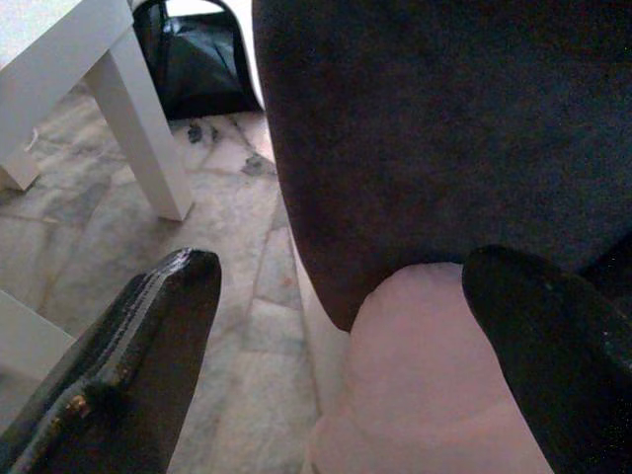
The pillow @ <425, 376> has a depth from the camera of 25.6 centimeters.
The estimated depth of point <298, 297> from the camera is 62.3 centimeters.
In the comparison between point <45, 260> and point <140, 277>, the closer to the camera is point <140, 277>.
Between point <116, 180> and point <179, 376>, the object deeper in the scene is point <116, 180>.
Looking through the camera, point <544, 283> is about 7.2 centimeters away.
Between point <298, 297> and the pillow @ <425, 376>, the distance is 38.0 centimeters.
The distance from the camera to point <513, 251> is 8.8 centimeters.
